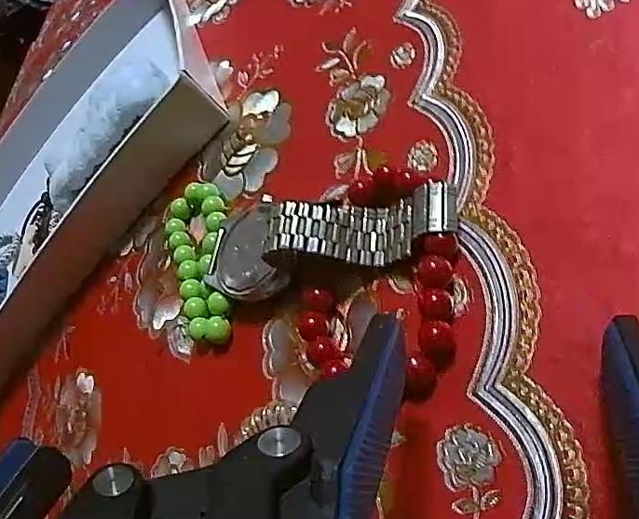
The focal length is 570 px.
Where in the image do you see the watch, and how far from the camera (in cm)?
(341, 239), 17.0 cm

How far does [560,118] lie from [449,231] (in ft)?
0.160

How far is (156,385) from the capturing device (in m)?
0.223

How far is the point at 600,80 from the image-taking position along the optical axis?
0.498 ft

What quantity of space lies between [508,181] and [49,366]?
0.842 ft

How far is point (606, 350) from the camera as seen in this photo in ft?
0.355

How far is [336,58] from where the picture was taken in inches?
9.28

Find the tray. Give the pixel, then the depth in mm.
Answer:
(52,244), 267 mm

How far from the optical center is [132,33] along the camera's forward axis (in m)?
0.410

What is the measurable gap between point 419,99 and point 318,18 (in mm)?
96

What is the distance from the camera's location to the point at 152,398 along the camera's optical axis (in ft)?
0.726

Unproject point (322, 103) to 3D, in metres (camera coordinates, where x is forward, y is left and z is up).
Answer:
(0.227, 0.000, 0.062)

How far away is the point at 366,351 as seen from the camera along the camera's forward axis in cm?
11.2

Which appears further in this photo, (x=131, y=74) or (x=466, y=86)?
(x=131, y=74)

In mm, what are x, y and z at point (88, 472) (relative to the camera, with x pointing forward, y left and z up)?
(233, 109, -96)

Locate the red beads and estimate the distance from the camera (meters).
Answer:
(434, 272), 0.153 meters

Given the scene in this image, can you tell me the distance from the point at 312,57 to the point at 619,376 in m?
0.199

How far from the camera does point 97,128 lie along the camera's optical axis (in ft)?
0.867

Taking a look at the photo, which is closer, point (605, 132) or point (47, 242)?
point (605, 132)

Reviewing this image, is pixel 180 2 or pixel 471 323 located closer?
pixel 471 323
